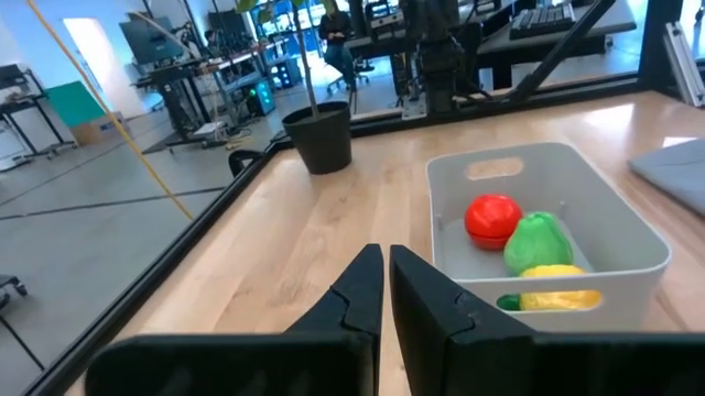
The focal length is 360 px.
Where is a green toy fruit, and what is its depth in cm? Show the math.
Pixel: (537, 246)
Edge pixels: (529, 215), (540, 264)
Apparent span = sqrt((540 - 529)^2 + (264 - 215)^2) = 50 px
Physical span ≈ 3.9 cm
Distance = focal length * physical span / apparent span = 360 * 3.9 / 50 = 28.1 cm
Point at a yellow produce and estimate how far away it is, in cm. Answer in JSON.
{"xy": [554, 300], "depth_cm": 23.5}
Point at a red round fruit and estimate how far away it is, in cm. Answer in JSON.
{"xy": [492, 213], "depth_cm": 33.5}
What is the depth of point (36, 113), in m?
5.050
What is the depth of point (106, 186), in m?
3.777
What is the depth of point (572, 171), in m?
0.337
